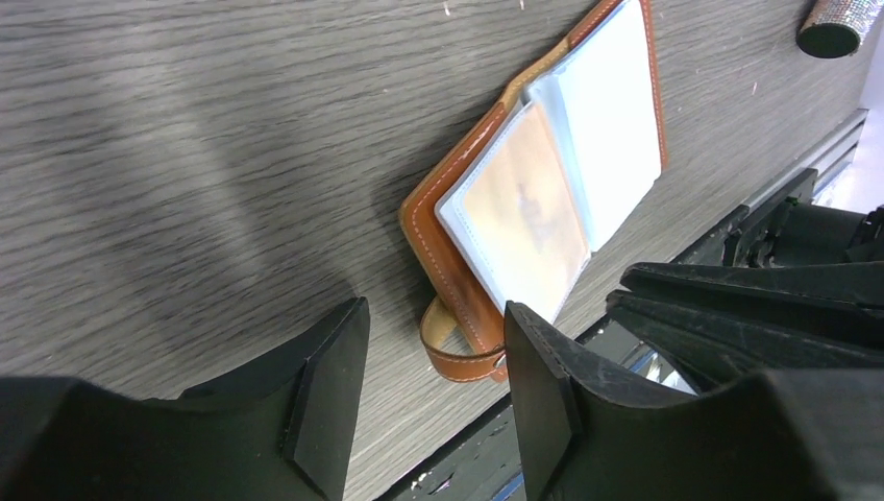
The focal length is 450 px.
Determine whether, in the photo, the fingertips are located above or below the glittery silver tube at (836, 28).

below

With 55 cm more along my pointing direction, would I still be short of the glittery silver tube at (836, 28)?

no

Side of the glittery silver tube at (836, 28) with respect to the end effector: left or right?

right

